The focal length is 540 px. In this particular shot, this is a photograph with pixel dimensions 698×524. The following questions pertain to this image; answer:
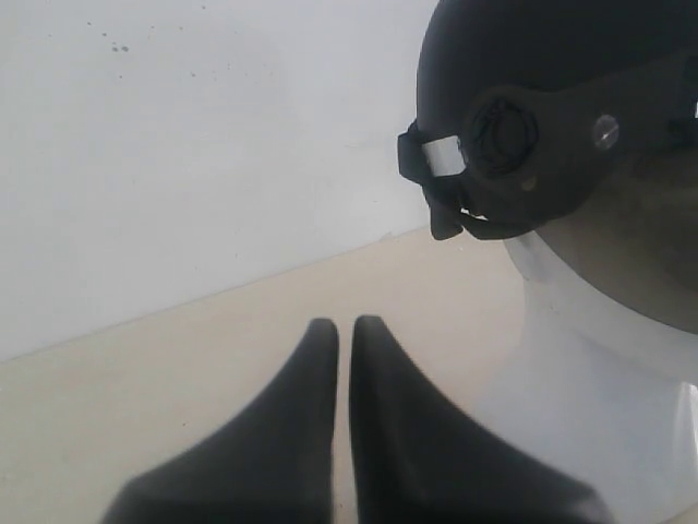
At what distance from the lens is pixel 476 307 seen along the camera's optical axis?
2.086 feet

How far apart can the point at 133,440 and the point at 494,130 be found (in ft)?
1.47

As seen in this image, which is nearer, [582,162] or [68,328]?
[582,162]

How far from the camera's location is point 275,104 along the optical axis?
2.185 ft

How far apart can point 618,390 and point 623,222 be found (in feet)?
0.51

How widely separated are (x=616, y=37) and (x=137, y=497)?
0.24 m

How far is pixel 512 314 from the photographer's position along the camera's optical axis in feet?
2.01

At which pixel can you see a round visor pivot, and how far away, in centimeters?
(502, 133), 26.3 centimeters

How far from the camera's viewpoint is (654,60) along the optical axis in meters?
0.22

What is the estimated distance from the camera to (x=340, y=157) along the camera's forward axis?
73.4cm

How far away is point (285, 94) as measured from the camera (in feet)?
2.18

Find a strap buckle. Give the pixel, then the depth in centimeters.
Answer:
(442,153), 30.7 centimeters

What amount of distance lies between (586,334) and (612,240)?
0.09 metres

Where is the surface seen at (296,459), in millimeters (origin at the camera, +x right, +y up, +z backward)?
(-6, -26, -62)

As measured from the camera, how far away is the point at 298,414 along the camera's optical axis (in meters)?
0.07

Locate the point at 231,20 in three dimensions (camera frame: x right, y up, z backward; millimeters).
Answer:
(-130, 243, -605)

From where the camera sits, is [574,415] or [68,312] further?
[68,312]

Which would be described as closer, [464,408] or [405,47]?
[464,408]

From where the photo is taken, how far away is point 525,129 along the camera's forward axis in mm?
254
